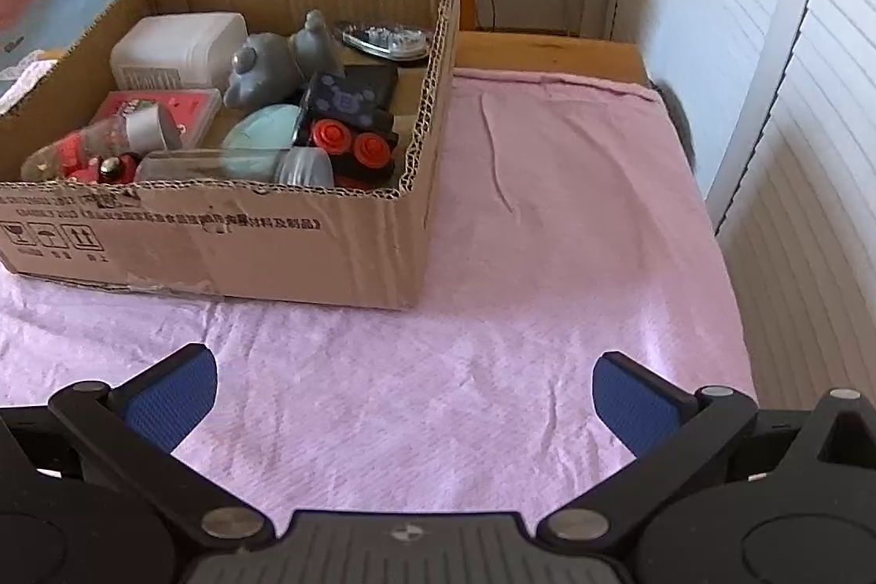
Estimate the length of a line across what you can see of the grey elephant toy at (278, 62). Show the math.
Physical span ≈ 6.6 cm
Edges: (229, 83), (334, 40)
Span in pixels = √((334 − 229)² + (83 − 40)²) = 113 px
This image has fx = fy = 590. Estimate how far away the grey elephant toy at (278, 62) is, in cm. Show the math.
Distance from the camera = focal length × physical span ÷ span in pixels = 590 × 6.6 ÷ 113 = 34.5 cm
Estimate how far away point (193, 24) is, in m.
0.368
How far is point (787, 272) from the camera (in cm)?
47.3
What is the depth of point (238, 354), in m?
0.258
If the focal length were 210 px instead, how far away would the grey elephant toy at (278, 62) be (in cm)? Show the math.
Distance from the camera = focal length × physical span ÷ span in pixels = 210 × 6.6 ÷ 113 = 12.3 cm
